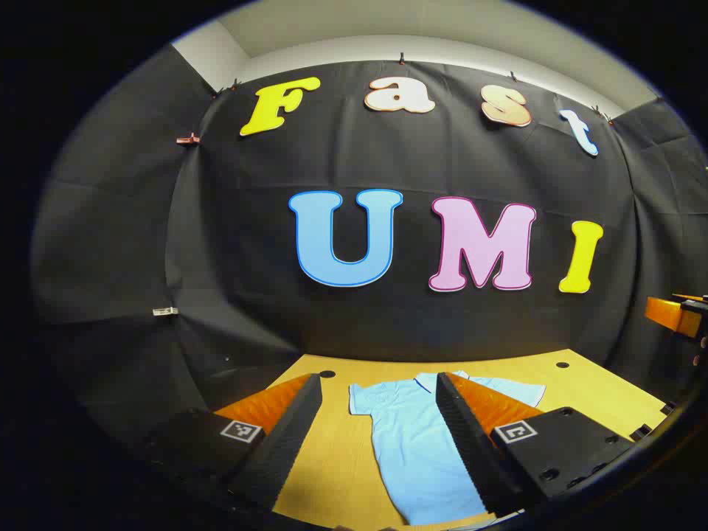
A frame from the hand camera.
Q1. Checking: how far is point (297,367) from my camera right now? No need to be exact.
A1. Looks like 70 centimetres.

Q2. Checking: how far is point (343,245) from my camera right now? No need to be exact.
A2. Looks like 68 centimetres.

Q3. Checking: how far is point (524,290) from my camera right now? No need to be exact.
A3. Looks like 61 centimetres.

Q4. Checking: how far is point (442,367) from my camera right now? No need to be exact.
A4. Looks like 68 centimetres.

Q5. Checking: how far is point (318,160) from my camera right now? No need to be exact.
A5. Looks like 67 centimetres.

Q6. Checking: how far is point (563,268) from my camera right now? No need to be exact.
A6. Looks like 57 centimetres.

